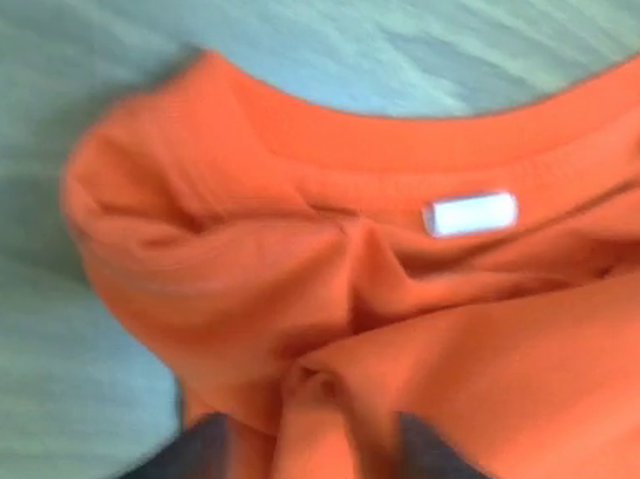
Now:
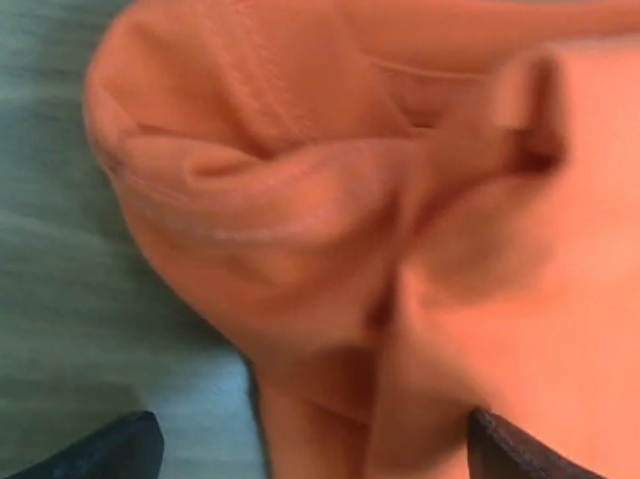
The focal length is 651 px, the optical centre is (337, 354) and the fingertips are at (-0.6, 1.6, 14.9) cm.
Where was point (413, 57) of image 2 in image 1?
[313, 157]
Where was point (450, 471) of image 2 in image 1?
[333, 478]
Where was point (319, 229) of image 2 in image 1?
[235, 286]
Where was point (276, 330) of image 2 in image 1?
[202, 359]
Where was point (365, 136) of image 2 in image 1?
[272, 216]
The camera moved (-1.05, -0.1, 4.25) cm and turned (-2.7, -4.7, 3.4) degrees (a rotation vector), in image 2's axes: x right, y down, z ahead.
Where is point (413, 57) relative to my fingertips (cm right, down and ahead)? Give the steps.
Same point in image 1: (313, 157)
Lens distortion: small
With the camera's turn undone = (313, 157) rotated by (2.7, 4.7, -3.4) degrees = (354, 123)
Shift in y = 123 − 57 = 66 px
Pixels from centre = 123 − 354 = -231 px
Depth = (focal length × move down − pixels from centre × move ahead) / shift = (651 × (-0.1) − (-231) × 4.25) / 66 = (-65.1 − (-981.75)) / 66 = 916.65 / 66 = 13.9 cm
Right of the camera = (x − centre x) × depth / focal length = (413 − 337) × 13.9 / 651 = 1.6 cm
Down from the camera = (y − centre y) × depth / focal length = (57 − 354) × 13.9 / 651 = -6.3 cm
From the fingertips = (right, down, depth) − fingertips = (1.6, -6.3, 13.9) − (-0.6, 1.6, 14.9) = (2.2, -7.9, -1.0) cm
Between the fingers? no
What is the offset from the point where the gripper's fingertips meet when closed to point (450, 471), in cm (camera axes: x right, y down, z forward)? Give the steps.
Same point in image 1: (333, 478)
Lens distortion: small
With the camera's turn undone = (333, 478) rotated by (2.7, 4.7, -3.4) degrees = (393, 445)
Shift in x = 393 − 450 = -57 px
Pixels from centre = 393 − 337 = 56 px
Depth = (focal length × move right − pixels from centre × move ahead) / shift = (651 × (-1.05) − 56 × 4.25) / (-57) = (-683.55 − 238) / (-57) = -921.55 / (-57) = 16.2 cm
Right of the camera = (x − centre x) × depth / focal length = (450 − 337) × 16.2 / 651 = 2.8 cm
Down from the camera = (y − centre y) × depth / focal length = (471 − 354) × 16.2 / 651 = 2.9 cm
From the fingertips = (right, down, depth) − fingertips = (2.8, 2.9, 16.2) − (-0.6, 1.6, 14.9) = (3.4, 1.3, 1.3) cm
Between the fingers? no
